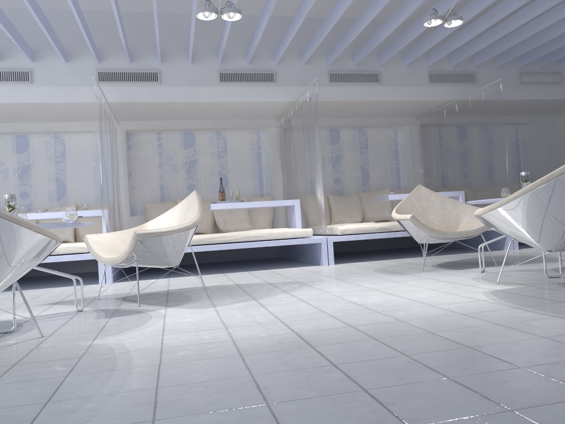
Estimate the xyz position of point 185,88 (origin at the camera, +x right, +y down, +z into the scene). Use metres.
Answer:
(-1.16, -1.48, 5.87)

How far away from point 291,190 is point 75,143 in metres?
3.03

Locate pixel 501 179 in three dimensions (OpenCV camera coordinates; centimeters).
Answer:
(255, -37, 568)

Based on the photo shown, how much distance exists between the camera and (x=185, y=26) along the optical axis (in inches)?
232

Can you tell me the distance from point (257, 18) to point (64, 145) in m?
3.12

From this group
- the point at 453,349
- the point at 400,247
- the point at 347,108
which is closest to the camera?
the point at 453,349

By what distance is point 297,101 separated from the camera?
617 cm

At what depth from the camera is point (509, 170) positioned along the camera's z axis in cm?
815

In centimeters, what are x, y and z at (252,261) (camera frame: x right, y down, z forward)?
(-39, 66, 650)

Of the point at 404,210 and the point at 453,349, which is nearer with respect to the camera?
the point at 453,349

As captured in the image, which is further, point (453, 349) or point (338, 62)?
point (338, 62)

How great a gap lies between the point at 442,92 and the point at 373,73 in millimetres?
1008

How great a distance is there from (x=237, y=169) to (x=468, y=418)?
6295 millimetres

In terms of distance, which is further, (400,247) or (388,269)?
(400,247)

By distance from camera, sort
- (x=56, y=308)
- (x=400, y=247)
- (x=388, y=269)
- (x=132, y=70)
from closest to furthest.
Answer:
1. (x=56, y=308)
2. (x=388, y=269)
3. (x=132, y=70)
4. (x=400, y=247)

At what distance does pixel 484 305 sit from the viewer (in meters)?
2.35

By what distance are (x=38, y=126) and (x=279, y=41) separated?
3.33 meters

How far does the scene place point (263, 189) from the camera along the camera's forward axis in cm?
724

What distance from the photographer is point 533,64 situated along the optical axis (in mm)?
6931

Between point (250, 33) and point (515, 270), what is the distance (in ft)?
13.7

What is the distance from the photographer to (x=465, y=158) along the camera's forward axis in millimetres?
6421

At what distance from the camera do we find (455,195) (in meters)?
6.34

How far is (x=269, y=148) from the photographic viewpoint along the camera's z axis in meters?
7.16
